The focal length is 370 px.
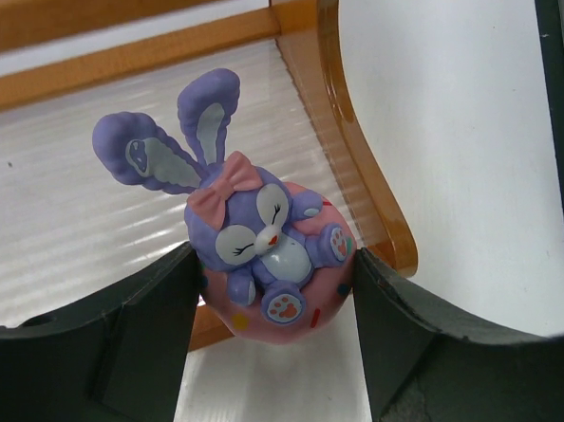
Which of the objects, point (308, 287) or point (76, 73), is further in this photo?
point (76, 73)

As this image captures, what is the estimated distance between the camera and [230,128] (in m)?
0.229

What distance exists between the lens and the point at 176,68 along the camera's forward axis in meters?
0.243

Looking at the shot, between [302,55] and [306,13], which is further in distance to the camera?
[302,55]

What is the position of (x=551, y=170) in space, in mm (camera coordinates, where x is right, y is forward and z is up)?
(160, 217, 24)

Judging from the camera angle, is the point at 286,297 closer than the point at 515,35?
Yes

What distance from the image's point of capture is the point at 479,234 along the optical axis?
0.202m

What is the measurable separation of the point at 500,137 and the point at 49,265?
270mm

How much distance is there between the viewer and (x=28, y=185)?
0.215 meters

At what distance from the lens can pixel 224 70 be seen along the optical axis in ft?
0.300

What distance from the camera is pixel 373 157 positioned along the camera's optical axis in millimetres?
175

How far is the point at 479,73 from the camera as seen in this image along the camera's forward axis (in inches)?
9.64

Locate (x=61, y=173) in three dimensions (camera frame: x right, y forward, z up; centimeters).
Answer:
(-12.8, 21.8, 2.2)

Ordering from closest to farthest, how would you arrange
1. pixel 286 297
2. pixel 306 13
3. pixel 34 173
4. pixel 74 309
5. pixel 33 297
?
pixel 74 309 → pixel 286 297 → pixel 306 13 → pixel 33 297 → pixel 34 173

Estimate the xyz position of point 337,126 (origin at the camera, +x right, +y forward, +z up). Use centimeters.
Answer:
(2.7, 18.1, 4.1)

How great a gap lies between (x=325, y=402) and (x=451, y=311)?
113mm

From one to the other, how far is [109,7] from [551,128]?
258mm

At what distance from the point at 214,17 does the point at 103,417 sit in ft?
0.818

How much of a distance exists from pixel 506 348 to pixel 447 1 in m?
0.302

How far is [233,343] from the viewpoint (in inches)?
7.21

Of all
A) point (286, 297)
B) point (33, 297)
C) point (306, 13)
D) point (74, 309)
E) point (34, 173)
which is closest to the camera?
point (74, 309)

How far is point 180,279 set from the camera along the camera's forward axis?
12.3cm

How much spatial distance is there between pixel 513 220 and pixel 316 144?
0.391 feet
